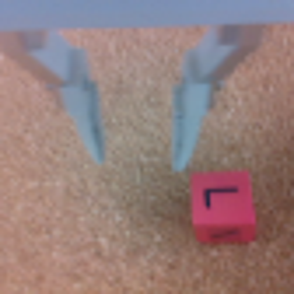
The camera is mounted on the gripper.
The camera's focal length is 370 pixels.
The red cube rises 3.8 centimeters from the tabletop.
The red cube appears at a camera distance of 21.3 centimeters.
